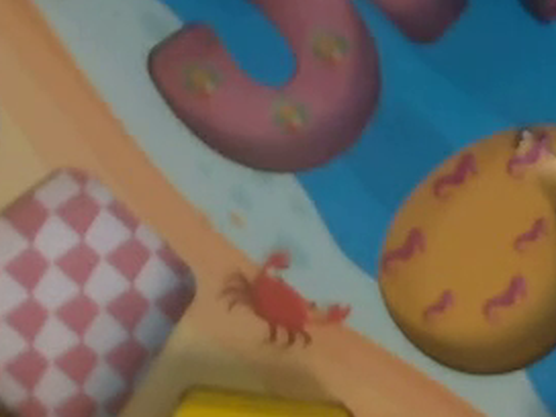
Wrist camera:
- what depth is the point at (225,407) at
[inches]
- approx. 6.7 inches
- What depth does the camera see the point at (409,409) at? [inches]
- approx. 6.8 inches
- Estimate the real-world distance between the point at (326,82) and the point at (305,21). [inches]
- approx. 0.3 inches
